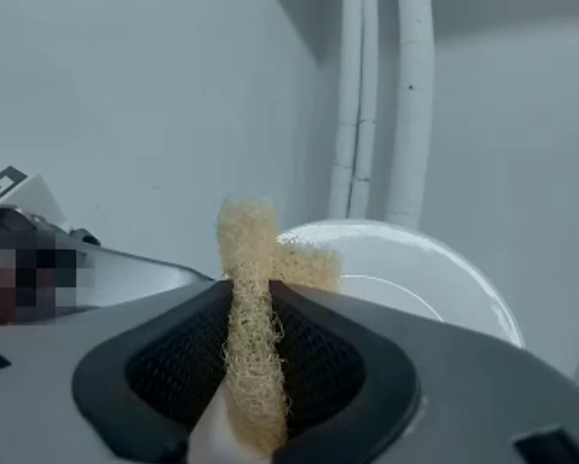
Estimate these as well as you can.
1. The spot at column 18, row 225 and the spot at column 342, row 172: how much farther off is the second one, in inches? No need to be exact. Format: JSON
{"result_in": 24}
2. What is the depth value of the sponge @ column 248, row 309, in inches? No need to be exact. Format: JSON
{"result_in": 4}
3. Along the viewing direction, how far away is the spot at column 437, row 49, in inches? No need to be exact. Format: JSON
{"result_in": 25}
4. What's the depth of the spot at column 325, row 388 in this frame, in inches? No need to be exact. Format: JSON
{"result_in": 3}
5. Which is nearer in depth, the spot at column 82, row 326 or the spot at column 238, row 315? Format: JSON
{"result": "spot at column 82, row 326"}
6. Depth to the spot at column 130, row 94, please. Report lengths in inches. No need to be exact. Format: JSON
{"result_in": 21}
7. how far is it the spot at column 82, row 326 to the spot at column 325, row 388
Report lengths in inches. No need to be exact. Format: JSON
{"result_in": 3}
